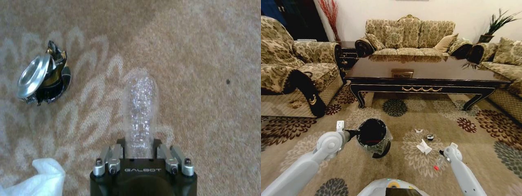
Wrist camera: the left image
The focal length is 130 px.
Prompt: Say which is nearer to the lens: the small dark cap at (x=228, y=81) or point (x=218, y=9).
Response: small dark cap at (x=228, y=81)

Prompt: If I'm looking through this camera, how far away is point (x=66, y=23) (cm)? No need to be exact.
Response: 28

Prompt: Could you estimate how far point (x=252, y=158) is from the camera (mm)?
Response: 216

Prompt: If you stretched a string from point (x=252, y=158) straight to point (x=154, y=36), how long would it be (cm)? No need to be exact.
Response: 23

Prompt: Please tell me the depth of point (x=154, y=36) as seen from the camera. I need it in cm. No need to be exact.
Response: 27

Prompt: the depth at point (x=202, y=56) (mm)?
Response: 259

